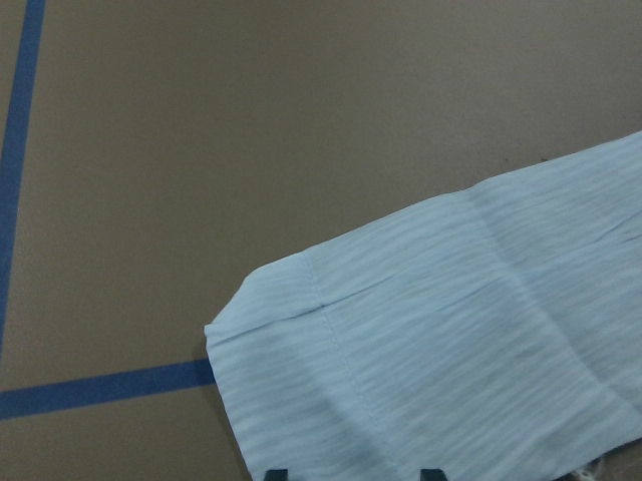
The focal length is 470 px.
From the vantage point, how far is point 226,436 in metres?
0.17

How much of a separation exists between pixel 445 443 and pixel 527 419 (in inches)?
1.35

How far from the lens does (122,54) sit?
250 millimetres

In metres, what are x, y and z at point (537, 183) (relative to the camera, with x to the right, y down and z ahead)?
(0.108, -0.030, 0.234)

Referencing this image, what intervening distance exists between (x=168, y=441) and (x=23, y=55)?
212mm

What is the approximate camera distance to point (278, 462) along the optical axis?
162 mm

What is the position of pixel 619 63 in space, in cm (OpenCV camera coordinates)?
(18.6, -11.2, 29.0)

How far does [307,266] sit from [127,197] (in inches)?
3.39

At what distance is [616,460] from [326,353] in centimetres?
11.6

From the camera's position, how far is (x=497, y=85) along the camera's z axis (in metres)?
0.27

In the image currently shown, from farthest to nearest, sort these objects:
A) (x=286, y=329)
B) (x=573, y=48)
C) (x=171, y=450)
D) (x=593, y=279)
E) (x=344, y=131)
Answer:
(x=573, y=48), (x=344, y=131), (x=593, y=279), (x=286, y=329), (x=171, y=450)

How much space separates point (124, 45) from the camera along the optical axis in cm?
25.3

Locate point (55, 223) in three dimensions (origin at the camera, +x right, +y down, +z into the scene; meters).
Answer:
(-0.113, -0.008, 0.198)

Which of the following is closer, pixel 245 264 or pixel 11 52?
pixel 245 264

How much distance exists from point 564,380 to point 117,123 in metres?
0.23

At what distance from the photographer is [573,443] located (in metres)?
0.17

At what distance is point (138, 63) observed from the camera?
9.77 inches

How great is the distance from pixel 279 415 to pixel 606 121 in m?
0.24

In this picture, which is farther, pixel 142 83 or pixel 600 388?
pixel 142 83

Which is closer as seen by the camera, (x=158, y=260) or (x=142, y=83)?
(x=158, y=260)

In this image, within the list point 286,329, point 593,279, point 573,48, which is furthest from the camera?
point 573,48

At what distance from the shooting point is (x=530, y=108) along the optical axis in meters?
0.26

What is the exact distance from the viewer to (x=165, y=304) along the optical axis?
18.6cm
